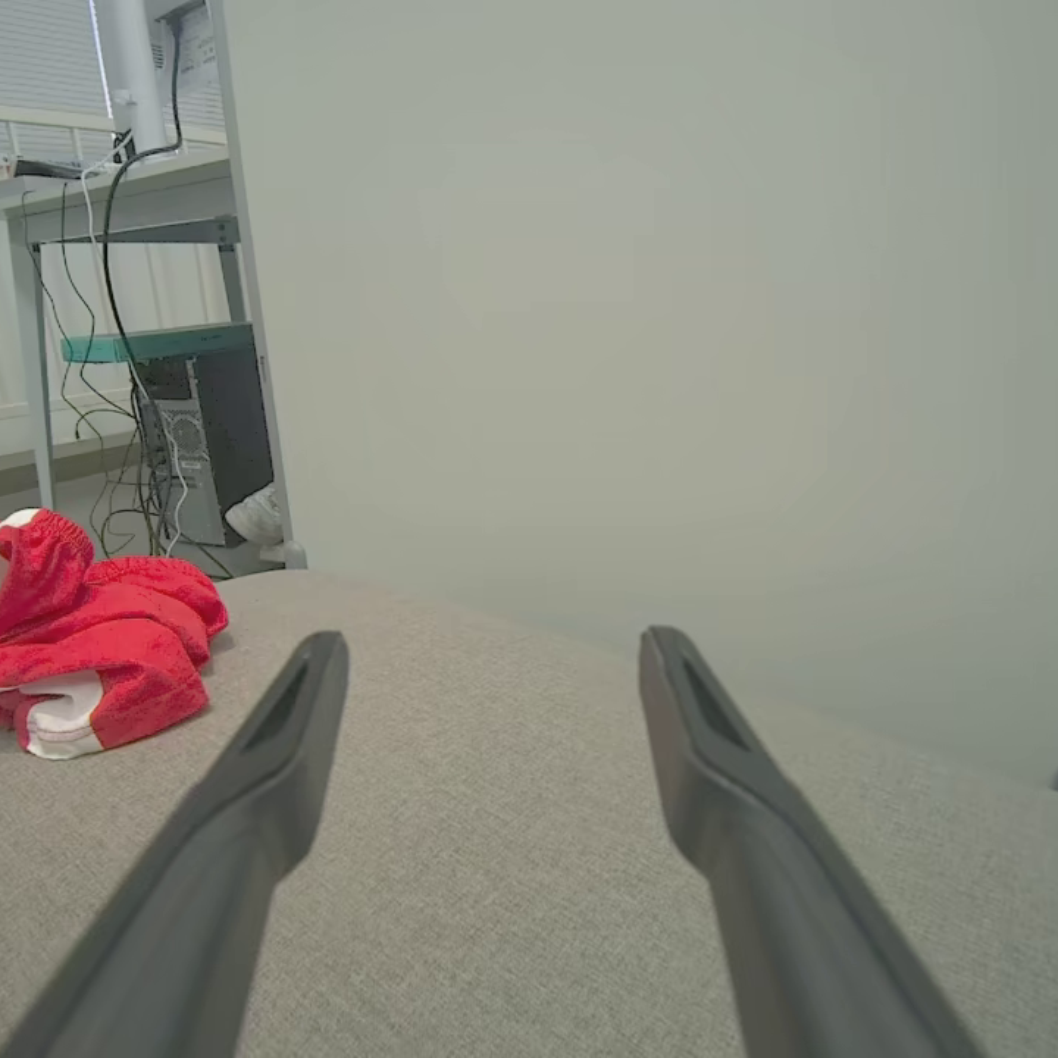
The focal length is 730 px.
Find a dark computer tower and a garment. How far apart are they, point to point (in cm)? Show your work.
Dark computer tower: pixel (206, 413), depth ≈ 145.3 cm
Garment: pixel (55, 648), depth ≈ 36.1 cm
Gap across the image ≈ 44.2 cm
Depth gap = 145.3 - 36.1 = 109.2 cm
Distance = sqrt(gap across the image^2 + depth gap^2) = sqrt(44.2^2 + 109.2^2) = 117.8 cm
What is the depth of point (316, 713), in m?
0.090
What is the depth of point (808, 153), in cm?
55.1
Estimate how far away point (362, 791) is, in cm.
32.4
